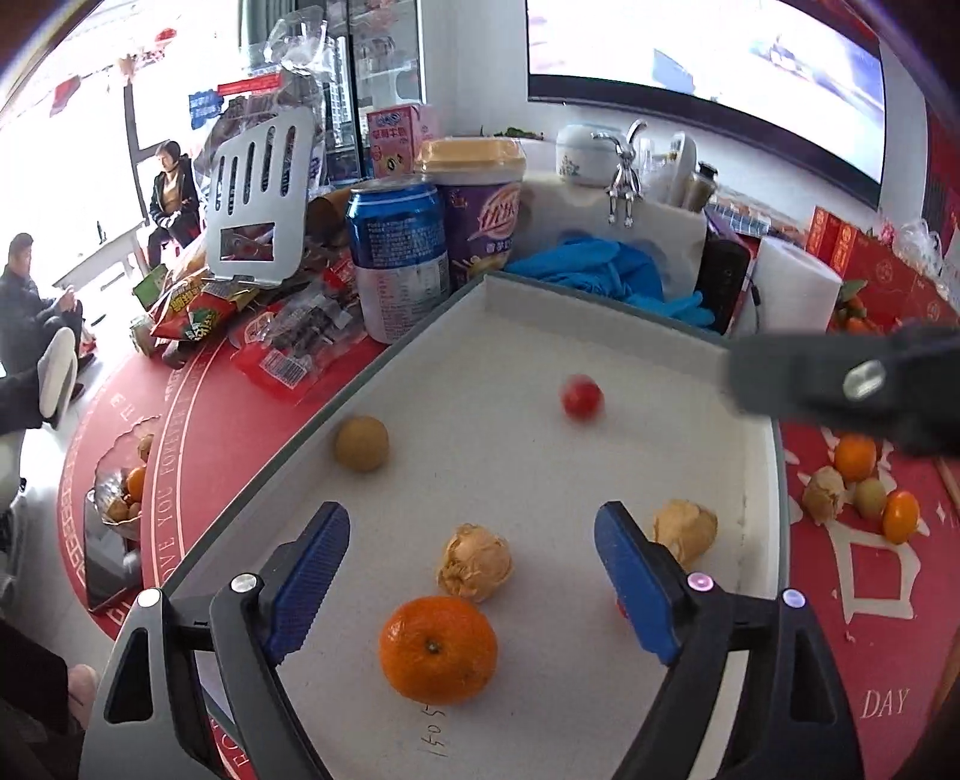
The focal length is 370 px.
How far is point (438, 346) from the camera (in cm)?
22.7
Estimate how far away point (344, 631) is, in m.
0.117
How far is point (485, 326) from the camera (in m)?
0.259
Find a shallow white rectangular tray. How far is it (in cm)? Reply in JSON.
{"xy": [485, 448], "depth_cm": 18.3}
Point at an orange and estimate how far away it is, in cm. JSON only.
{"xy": [438, 643], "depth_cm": 8.9}
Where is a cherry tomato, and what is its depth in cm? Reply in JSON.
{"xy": [581, 396], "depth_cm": 18.8}
